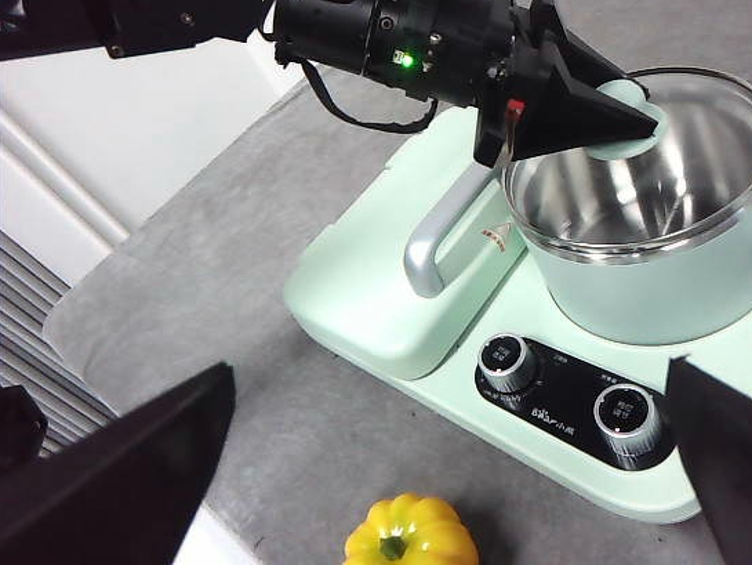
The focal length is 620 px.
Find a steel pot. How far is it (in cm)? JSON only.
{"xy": [639, 253], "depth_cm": 32.4}
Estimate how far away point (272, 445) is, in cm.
51.8
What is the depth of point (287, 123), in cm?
93.5
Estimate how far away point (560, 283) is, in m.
0.39
